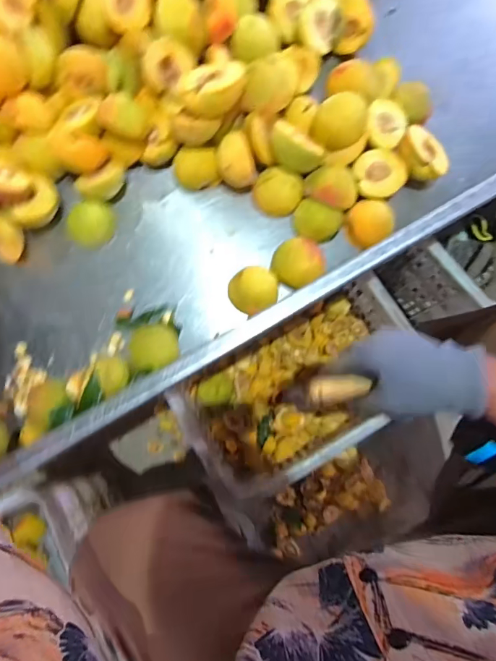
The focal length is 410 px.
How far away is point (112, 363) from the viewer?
462 mm

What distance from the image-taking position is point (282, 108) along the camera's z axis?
19.13 inches

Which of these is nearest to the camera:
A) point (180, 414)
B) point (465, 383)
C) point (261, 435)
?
point (465, 383)

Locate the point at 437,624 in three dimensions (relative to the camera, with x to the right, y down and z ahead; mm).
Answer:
(119, 184, 257)

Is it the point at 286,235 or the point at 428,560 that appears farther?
the point at 286,235

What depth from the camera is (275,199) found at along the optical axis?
491 mm

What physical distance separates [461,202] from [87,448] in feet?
2.64

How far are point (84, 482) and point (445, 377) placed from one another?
2.105 ft

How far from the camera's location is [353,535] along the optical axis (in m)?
0.81

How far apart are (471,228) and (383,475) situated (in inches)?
20.32

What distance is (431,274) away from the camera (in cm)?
70.7

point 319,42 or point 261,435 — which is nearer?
point 319,42

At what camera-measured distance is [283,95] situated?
481 mm

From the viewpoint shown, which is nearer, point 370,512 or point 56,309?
point 56,309

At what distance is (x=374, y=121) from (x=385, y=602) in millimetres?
498

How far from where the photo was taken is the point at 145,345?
1.494 ft

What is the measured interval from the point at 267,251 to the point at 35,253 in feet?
0.95

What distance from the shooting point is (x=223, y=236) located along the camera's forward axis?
51.4 cm

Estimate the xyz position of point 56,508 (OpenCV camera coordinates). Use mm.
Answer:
(-274, 256, 587)

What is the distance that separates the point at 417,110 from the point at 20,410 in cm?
60.2

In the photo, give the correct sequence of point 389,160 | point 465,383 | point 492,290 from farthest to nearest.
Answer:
point 492,290 → point 389,160 → point 465,383

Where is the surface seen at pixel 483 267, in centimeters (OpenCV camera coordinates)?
(45.8, -12.3, 79.6)

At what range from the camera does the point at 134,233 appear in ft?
1.70
